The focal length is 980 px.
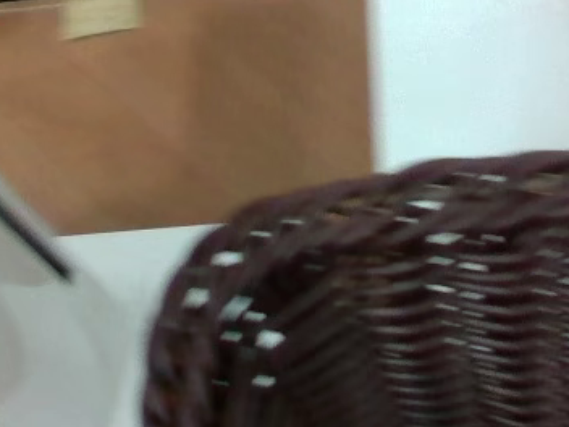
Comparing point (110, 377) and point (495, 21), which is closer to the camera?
point (495, 21)

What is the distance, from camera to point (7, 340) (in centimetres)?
63.7

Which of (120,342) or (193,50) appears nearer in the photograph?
(120,342)

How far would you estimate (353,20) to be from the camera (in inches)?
46.40

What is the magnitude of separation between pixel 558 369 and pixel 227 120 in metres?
0.93

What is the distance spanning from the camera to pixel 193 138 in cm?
115.4

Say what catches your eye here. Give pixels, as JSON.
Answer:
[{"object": "brown basket", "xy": [474, 372]}]

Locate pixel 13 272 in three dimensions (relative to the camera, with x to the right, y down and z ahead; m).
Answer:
(-0.177, 0.039, 0.642)

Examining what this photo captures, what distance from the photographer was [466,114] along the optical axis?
31.6 cm

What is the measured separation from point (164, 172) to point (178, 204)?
51 millimetres

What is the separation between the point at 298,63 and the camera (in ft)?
3.84

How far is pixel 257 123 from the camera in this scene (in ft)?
3.75

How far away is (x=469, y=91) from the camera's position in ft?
1.05

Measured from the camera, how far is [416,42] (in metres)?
0.33

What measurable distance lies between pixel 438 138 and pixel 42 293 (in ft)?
1.42

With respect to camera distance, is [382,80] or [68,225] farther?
[68,225]

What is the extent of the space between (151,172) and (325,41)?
10.32 inches

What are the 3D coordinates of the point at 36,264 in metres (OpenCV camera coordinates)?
(-0.170, 0.035, 0.672)
